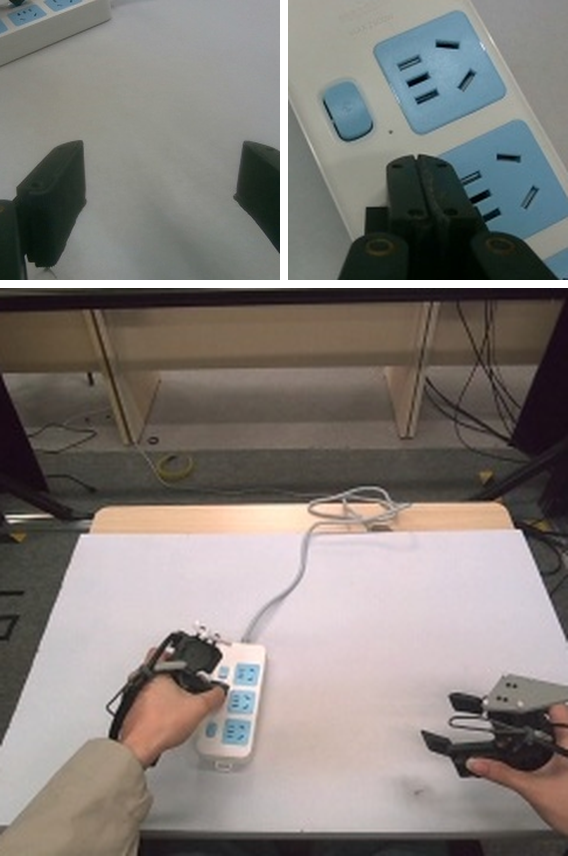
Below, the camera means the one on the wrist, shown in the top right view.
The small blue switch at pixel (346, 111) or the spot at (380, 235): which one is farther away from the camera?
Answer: small blue switch at pixel (346, 111)
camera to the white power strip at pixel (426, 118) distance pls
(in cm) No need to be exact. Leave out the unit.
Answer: 12
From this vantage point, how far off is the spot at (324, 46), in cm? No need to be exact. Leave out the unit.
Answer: 12
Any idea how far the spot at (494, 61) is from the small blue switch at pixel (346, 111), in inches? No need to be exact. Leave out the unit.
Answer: 2
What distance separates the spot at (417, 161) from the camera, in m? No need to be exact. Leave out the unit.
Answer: 0.11
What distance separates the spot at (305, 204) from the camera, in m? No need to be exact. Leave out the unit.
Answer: 0.14
